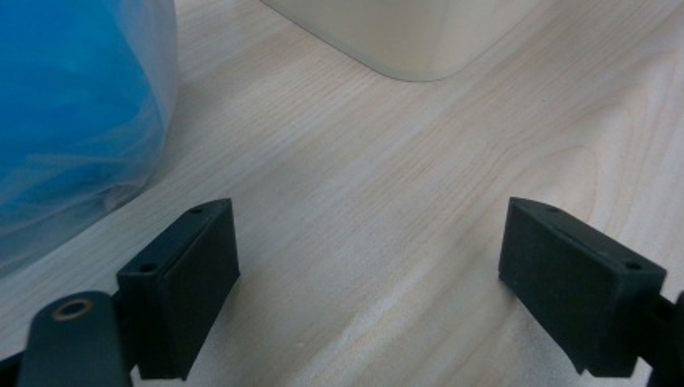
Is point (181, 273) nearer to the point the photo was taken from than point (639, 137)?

yep

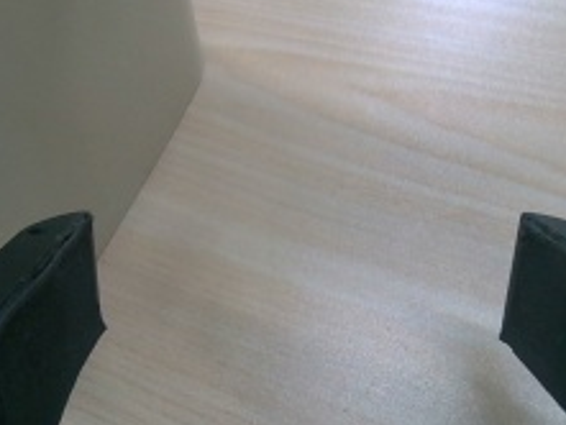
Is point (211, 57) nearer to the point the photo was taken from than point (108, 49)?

nope

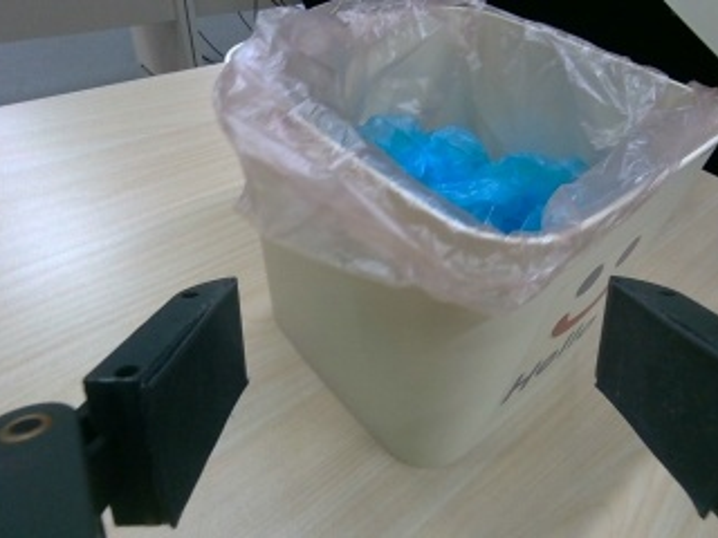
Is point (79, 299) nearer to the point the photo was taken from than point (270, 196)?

nope

